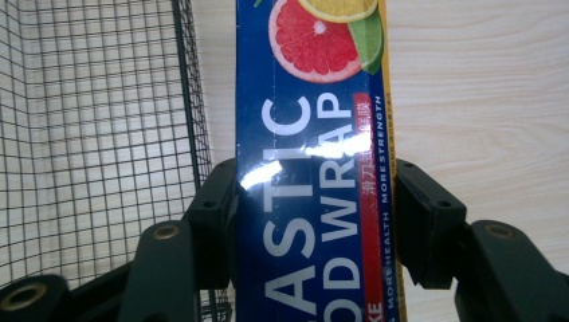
Tell me the distance from the camera to pixel <168, 181>. Measure in millimeters. A rough figure will do. Answer in JSON. -> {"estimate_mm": 253}
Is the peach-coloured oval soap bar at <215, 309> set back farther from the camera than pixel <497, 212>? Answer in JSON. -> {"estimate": null}
What's the camera depth reading for pixel <434, 125>? Measure in millimeters. A rough figure will do. Answer in JSON. -> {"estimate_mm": 280}
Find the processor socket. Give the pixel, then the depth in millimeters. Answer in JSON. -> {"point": null, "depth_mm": null}
depth of the long plastic food wrap box at <312, 167>
Measure in millimeters. A rough figure will do. Answer in JSON. -> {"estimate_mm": 73}
